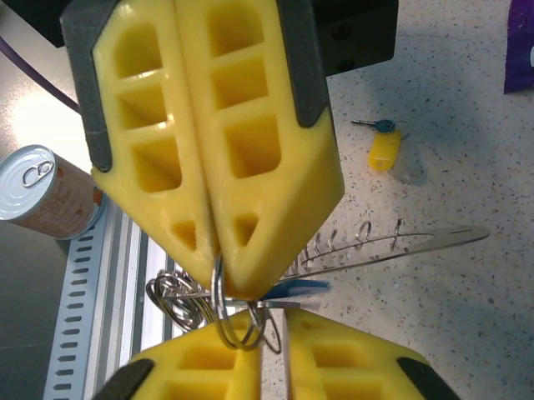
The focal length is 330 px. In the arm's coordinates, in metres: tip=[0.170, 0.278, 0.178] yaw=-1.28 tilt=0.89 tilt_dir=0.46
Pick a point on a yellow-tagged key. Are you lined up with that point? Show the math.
Yellow-tagged key: at (384, 152)
Where the gripper would land if lowered vertically: (273, 324)
Offset right in the image ≈ 0.067 m
Offset up in the image ≈ 0.146 m
Image right, in the arm's axes = (cos(yaw), sin(yaw)) = (cos(-1.28), sin(-1.28)) = (0.287, -0.958)
Image up, in the arm's axes = (-sin(yaw), cos(yaw)) = (0.958, 0.287)
Move = offset right × image right + offset up × image up = 0.067 × (0.287, -0.958) + 0.146 × (0.958, 0.287) = (0.159, -0.022) m
New position = tip + move = (0.170, 0.278) + (0.159, -0.022) = (0.329, 0.256) m
Distance to move = √(0.159² + (-0.022)²) = 0.161 m
Lined up (within 0.02 m)? 0.161 ≥ 0.02, so no
